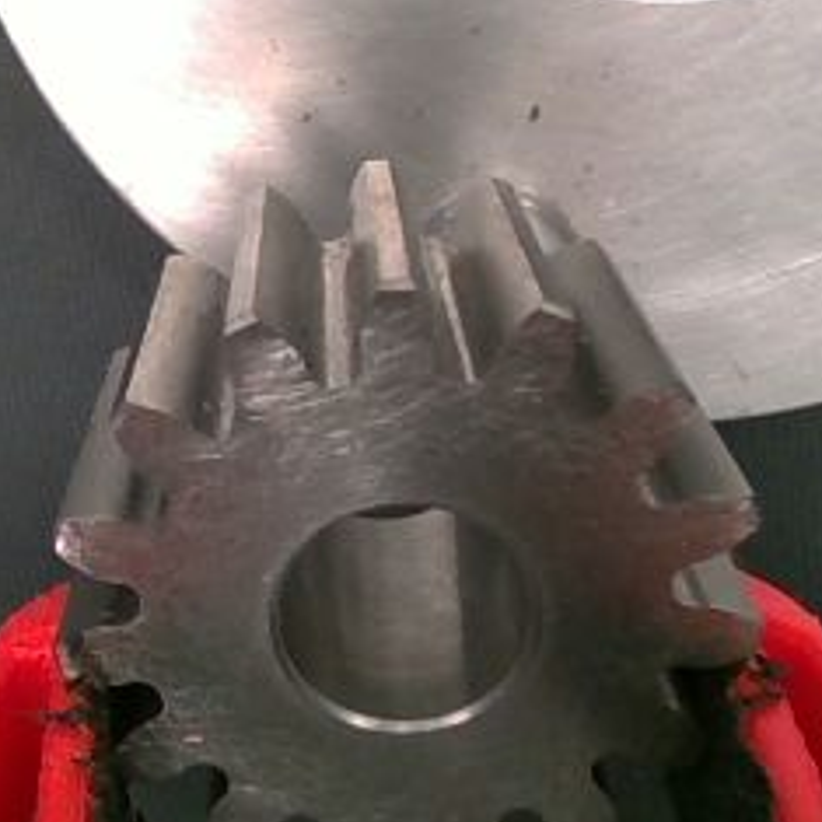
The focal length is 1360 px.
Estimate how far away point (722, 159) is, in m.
0.129
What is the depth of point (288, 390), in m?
0.074
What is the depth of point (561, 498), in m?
0.075
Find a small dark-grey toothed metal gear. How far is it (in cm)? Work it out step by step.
Location: (445, 428)
Edges: (156, 687), (670, 368)
Span in pixels = √((670 − 156)² + (687 − 368)²) = 605 px
Actual span ≈ 3.5 cm
Depth = focal length × actual span ÷ span in pixels = 1360 × 3.5 ÷ 605 = 7.9 cm
